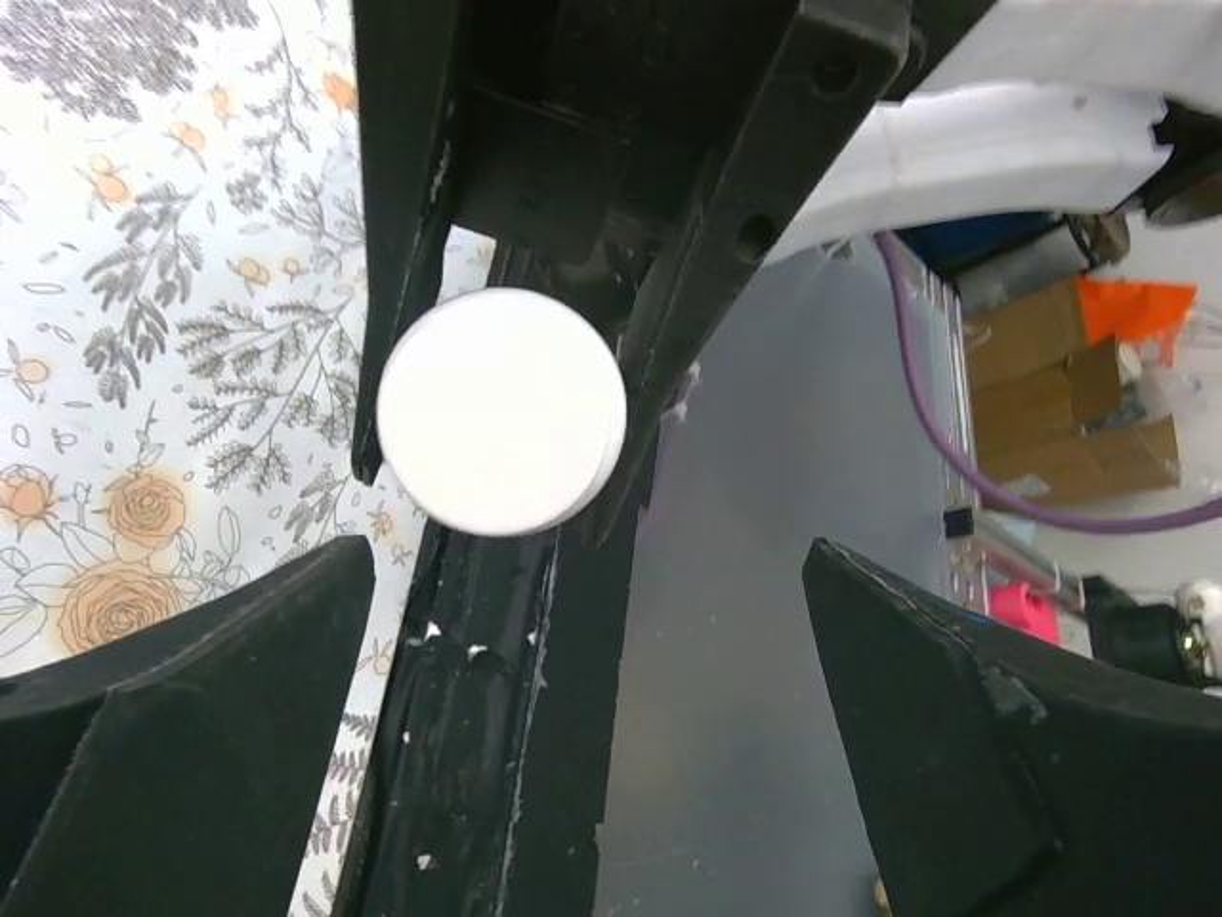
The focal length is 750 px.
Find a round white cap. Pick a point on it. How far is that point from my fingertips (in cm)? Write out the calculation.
Where the fingertips would meet: at (589, 556), depth ≈ 14.9 cm
Round white cap: at (503, 405), depth ≈ 13.5 cm
Ahead = object depth - fingertip depth = 13.5 - 14.9 = -1.4 cm
Right of the fingertips ≈ -1.5 cm
Down from the fingertips ≈ -2.9 cm
Total distance = sqrt(ahead^2 + right^2 + down^2) = sqrt((-1.4)^2 + (-1.5)^2 + (-2.9)^2) = 3.6 cm
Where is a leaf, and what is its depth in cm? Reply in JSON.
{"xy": [226, 524], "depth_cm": 30.6}
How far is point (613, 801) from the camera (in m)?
0.390
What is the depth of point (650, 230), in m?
0.191
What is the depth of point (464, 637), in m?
0.364
